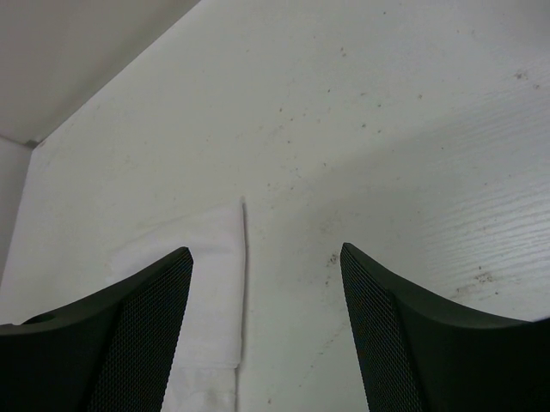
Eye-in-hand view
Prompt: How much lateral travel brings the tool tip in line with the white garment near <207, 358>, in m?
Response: left by 0.056

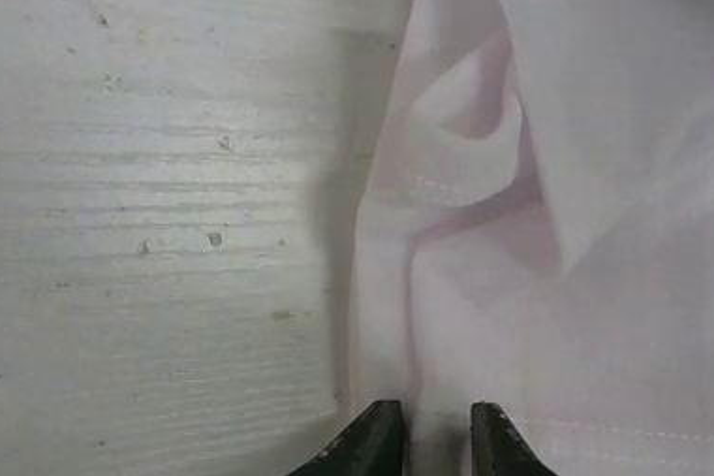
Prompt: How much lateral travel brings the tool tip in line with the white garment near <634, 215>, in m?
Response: right by 0.052

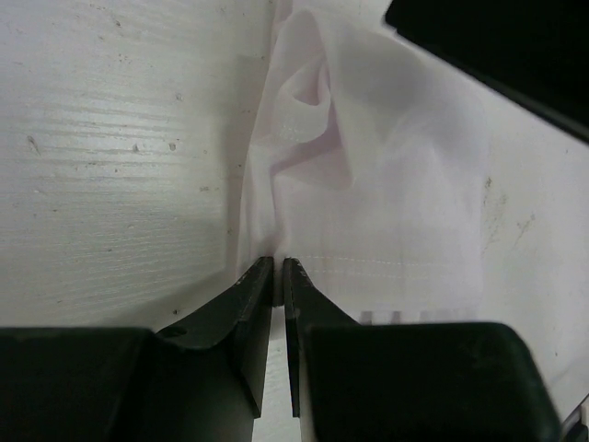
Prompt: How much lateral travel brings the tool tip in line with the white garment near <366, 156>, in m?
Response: right by 0.048

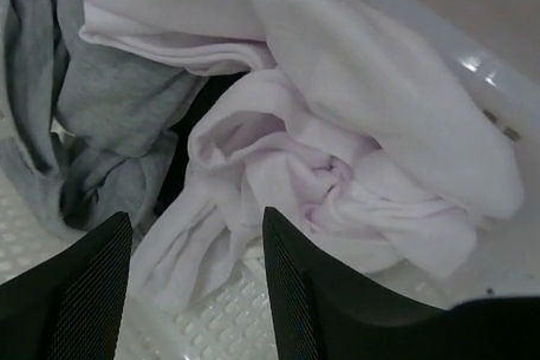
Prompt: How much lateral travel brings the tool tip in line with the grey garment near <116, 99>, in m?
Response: left by 0.042

